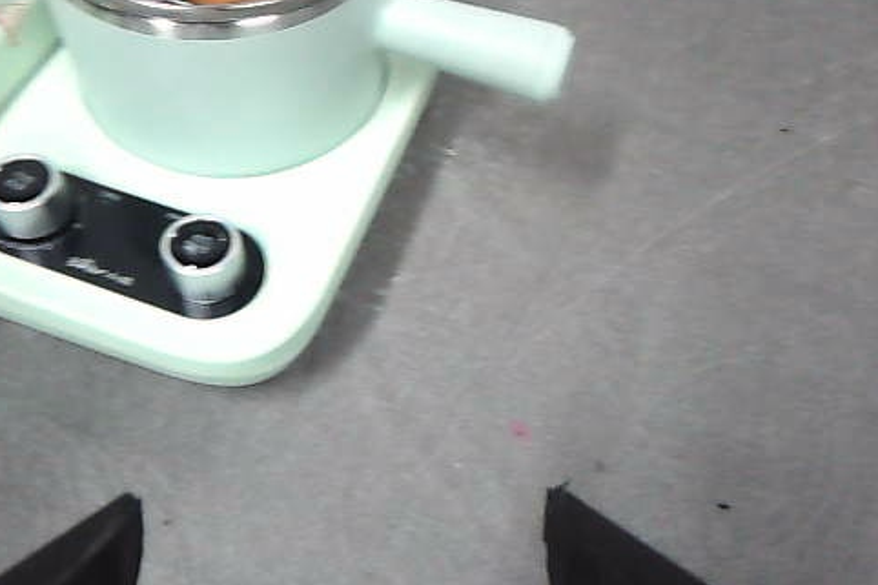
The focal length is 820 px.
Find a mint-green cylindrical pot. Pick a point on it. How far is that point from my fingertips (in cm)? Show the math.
Where the fingertips would meet: pixel (349, 518), depth ~ 12.3 cm
Mint-green cylindrical pot: pixel (241, 88), depth ~ 33.7 cm
Forward = object depth - fingertip depth = 33.7 - 12.3 = 21.4 cm
Right of the fingertips ~ -4.2 cm
Down from the fingertips ~ -12.5 cm
Total distance = sqrt(forward**2 + right**2 + down**2) = sqrt(21.4**2 + (-4.2)**2 + (-12.5)**2) = 25.1 cm
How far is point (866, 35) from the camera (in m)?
0.523
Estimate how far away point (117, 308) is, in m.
0.341
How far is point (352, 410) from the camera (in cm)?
37.8
